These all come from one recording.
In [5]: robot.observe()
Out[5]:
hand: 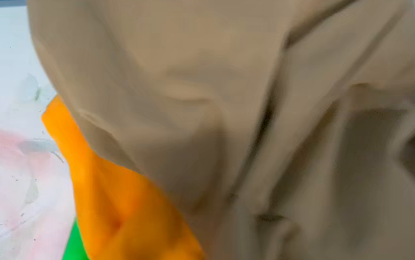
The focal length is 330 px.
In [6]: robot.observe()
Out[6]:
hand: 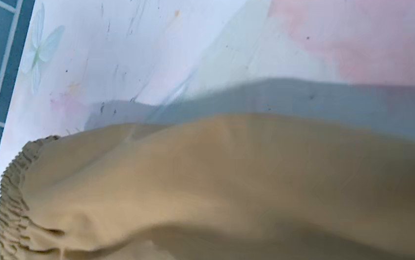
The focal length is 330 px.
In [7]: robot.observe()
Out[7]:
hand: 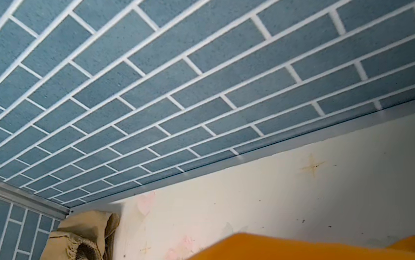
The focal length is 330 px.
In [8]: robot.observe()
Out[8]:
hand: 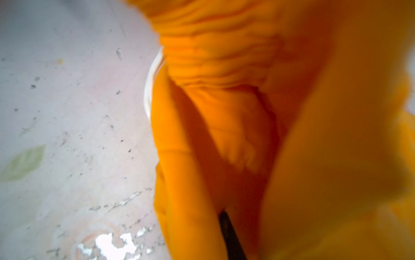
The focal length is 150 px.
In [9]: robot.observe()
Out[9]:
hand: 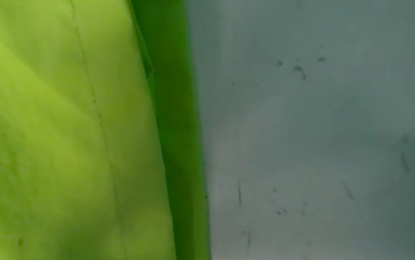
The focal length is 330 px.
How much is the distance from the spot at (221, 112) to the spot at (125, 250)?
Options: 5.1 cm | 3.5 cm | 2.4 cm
5.1 cm
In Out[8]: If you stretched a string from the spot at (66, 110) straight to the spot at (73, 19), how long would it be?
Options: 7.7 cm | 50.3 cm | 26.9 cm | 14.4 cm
7.7 cm
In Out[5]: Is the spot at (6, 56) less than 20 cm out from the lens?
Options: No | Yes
No
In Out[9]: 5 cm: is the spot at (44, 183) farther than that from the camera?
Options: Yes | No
Yes
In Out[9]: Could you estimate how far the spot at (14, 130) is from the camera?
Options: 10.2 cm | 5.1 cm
10.2 cm
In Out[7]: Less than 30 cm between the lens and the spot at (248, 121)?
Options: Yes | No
No
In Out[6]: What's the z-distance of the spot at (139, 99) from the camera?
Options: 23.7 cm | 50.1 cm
23.7 cm
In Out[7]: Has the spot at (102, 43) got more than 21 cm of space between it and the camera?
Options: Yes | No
Yes
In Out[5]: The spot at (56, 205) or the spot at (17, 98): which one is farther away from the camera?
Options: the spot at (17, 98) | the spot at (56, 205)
the spot at (17, 98)
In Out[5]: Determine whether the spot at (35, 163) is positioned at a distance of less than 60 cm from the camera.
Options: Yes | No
Yes
